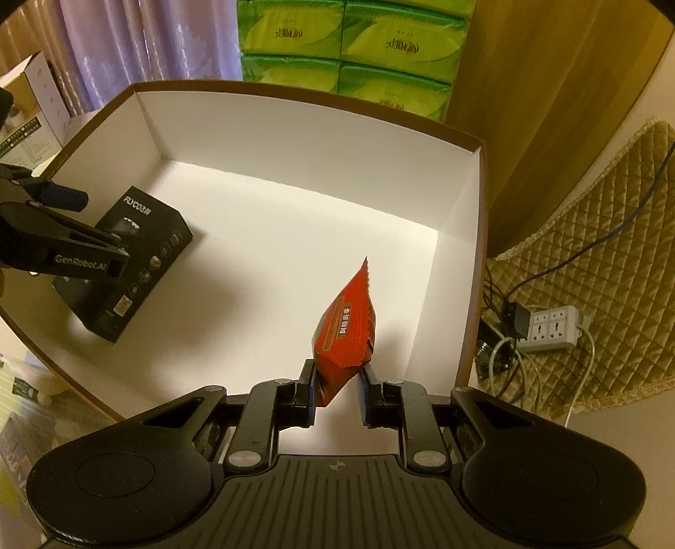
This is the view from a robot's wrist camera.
Question: In this picture, how far from the camera is point <503, 47> (mm)? Answer in JSON.
Answer: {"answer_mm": 313}

Question: Measure point <393, 47> to point <503, 47>, straight line. (in mm) Answer in JSON.
Answer: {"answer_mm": 218}

Question: From this vantage point, how far off is point <489, 534> (mm)? Answer in JSON.
Answer: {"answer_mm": 35}

Question: Along the viewing direction, how far away is point <173, 334> (mm)? Answer in JSON.
Answer: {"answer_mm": 231}

Question: Which is the closer of the two, point <576, 334> or point <200, 372>? Answer in JSON.
Answer: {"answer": "point <200, 372>"}

Question: Does point <393, 47> or point <419, 401> sit farther from the camera? Answer in JSON.
Answer: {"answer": "point <393, 47>"}

